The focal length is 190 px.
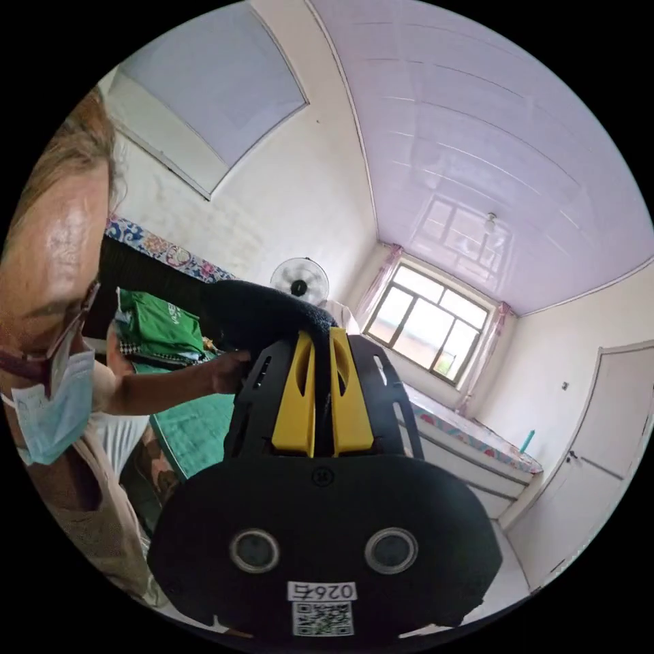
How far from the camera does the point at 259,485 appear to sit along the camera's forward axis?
0.042 meters

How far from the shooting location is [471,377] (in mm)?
3796

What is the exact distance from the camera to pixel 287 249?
2.351m

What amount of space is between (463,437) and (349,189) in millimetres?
3875

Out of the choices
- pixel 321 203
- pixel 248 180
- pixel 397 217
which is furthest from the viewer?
pixel 397 217

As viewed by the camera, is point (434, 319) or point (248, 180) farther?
point (434, 319)

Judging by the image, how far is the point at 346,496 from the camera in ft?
0.133

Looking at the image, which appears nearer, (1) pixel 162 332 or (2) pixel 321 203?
(1) pixel 162 332

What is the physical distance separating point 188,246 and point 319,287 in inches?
51.33

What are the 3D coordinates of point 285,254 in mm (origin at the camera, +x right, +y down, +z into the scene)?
(-594, -1028, 2380)

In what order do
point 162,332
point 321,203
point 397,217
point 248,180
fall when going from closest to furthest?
point 162,332 → point 248,180 → point 321,203 → point 397,217

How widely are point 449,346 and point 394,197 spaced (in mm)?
3609

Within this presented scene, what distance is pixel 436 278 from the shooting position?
14.715 feet

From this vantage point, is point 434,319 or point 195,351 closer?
point 195,351

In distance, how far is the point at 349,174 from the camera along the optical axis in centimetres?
246.8

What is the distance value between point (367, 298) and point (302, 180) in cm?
319.4

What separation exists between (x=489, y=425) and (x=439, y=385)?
1.518 meters

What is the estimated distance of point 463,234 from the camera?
2.909 m

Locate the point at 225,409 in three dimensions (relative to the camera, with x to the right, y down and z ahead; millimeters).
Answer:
(-600, 440, 954)

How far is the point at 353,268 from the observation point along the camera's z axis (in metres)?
4.379

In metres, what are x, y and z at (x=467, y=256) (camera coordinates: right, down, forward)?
(2.966, -1.643, 3.356)

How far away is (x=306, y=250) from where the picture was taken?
2.680 meters

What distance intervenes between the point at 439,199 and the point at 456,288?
252.8cm
